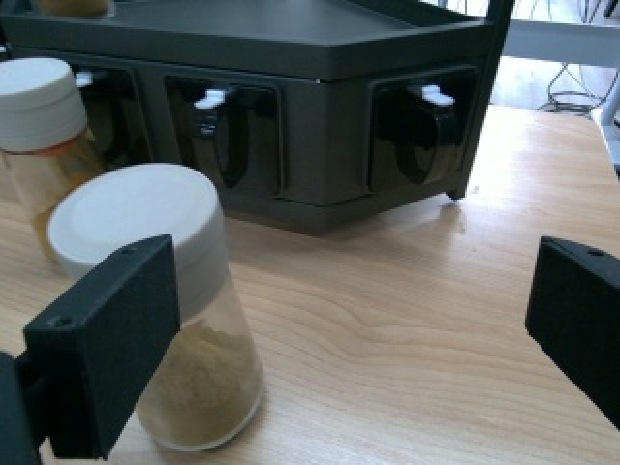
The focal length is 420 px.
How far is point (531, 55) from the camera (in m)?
1.691
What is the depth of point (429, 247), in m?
0.331
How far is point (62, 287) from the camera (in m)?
0.300
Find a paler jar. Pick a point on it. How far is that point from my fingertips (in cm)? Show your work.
Where the fingertips would meet: pixel (348, 256), depth ≈ 11.2 cm
Paler jar: pixel (20, 92), depth ≈ 22.5 cm
Ahead = object depth - fingertip depth = 22.5 - 11.2 = 11.3 cm
Right of the fingertips ≈ -16.7 cm
Down from the fingertips ≈ -8.2 cm
Distance = √(ahead² + right² + down²) = √(11.3² + (-16.7)² + (-8.2)²) = 21.8 cm
